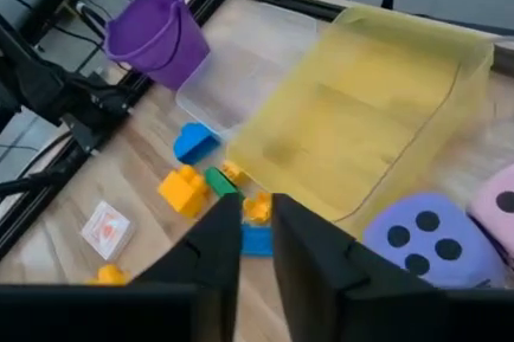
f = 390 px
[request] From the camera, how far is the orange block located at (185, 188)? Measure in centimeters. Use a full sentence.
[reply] The range from the camera to the orange block located at (185, 188) is 53.8 centimeters.
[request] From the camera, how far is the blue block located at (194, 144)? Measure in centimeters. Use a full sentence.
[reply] The range from the camera to the blue block located at (194, 144) is 57.0 centimeters.
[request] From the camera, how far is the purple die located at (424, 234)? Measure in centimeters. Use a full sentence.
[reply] The range from the camera to the purple die located at (424, 234) is 30.1 centimeters.
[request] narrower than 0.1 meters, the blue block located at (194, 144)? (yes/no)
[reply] yes
